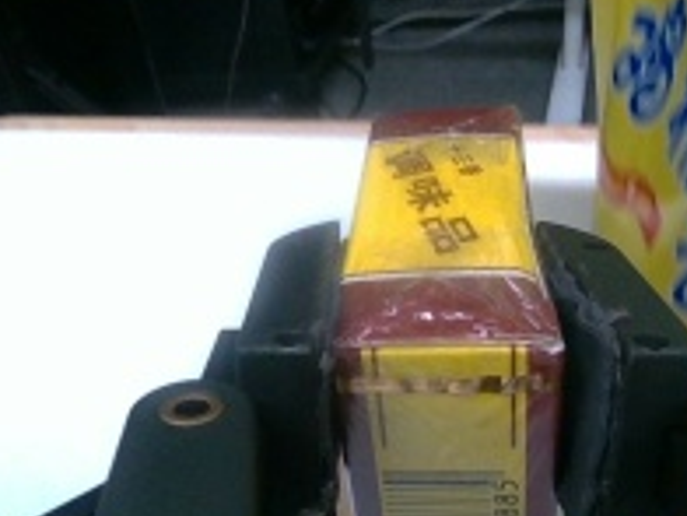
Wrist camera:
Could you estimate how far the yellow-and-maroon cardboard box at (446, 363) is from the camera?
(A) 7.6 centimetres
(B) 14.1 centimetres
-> A
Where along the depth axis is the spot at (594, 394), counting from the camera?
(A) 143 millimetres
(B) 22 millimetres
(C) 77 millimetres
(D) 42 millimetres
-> C
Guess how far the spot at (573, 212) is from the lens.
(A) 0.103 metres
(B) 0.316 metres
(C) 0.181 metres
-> B
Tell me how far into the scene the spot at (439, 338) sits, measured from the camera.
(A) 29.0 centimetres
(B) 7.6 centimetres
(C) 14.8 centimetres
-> B
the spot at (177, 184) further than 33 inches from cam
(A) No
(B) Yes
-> A
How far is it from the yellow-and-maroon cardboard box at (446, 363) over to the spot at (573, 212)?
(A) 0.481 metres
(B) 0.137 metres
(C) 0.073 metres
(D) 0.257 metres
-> D
